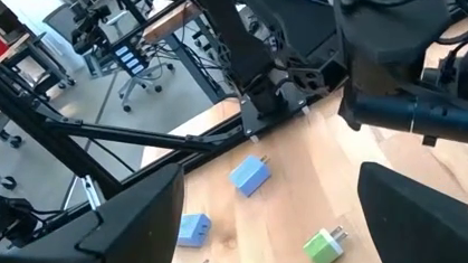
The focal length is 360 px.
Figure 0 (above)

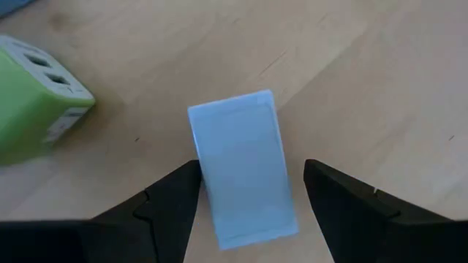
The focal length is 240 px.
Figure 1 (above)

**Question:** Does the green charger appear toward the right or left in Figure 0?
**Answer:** Right

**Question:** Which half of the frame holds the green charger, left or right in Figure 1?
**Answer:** Left

